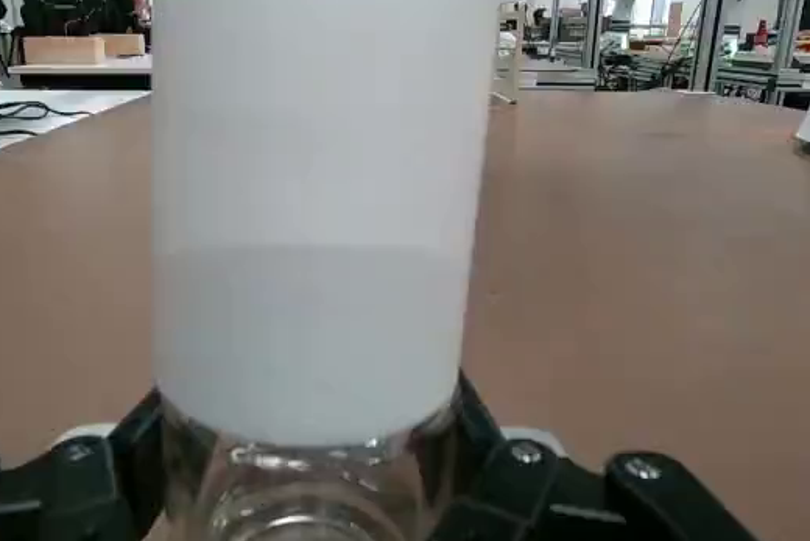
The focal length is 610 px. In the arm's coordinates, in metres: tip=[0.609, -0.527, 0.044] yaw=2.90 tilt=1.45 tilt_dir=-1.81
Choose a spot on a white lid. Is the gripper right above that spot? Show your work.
White lid: pixel (321, 116)
Where the gripper would land: (324, 539)
Error right in the image ~ 0.006 m
Error up in the image ~ -0.056 m (as if seen from straight overhead; perspective puts the point's pixel above the landing spot)
Image right, in the arm's axes = (cos(yaw), sin(yaw)) = (cos(2.90), sin(2.90)) = (-0.971, 0.239)
Image up, in the arm's axes = (-sin(yaw), cos(yaw)) = (-0.239, -0.971)
Move = error right * image right + error up * image up = 0.006 * (-0.971, 0.239) + (-0.056) * (-0.239, -0.971) = (0.008, 0.056) m
Target = tip + move = (0.609, -0.527) + (0.008, 0.056) = (0.617, -0.471) m
Length of the move = sqrt(0.008**2 + 0.056**2) = 0.057 m
Lined up (within 0.02 m)? 0.057 >= 0.02, so no
